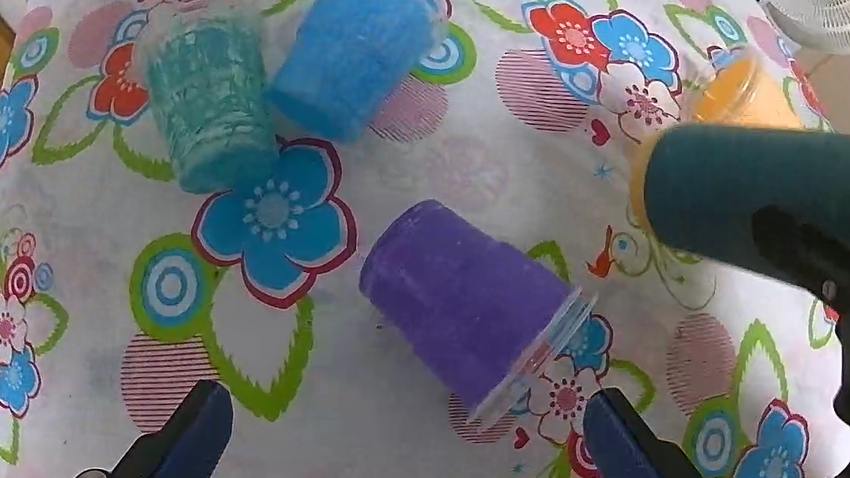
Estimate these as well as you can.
**Question:** Tell me how far into the scene the teal-green cup @ [207, 102] sits, measured from the camera. Answer in centimeters.
**Answer:** approximately 18.7 centimeters

**Question:** Ignore everything else; how wide is the purple cup @ [465, 299] (centimeters)?
**Answer:** approximately 7.9 centimeters

**Question:** Depth-wise, the purple cup @ [465, 299] or the blue cup @ [354, 53]: which comes first?
**Answer:** the purple cup

